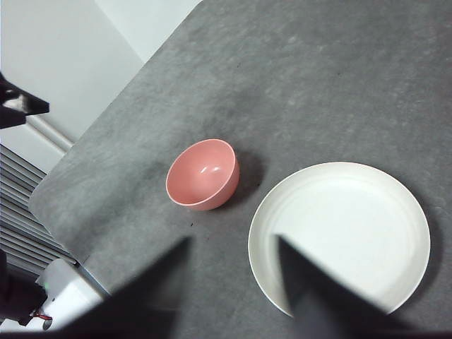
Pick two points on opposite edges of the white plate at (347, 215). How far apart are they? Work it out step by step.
Physical size ≈ 20.1 cm
Opposite edges: (248, 240), (428, 236)
Apparent size = sqrt((428 - 248)^2 + (240 - 236)^2) = 180 px
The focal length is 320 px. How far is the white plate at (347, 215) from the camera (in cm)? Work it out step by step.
Depth = focal length * physical size / apparent size = 320 * 20.1 / 180 = 35.7 cm
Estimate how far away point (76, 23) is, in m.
1.298
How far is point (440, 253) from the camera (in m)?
0.334
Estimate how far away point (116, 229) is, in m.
0.571
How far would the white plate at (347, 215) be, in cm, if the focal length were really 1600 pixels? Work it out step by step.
Depth = focal length * physical size / apparent size = 1600 * 20.1 / 180 = 178.7 cm
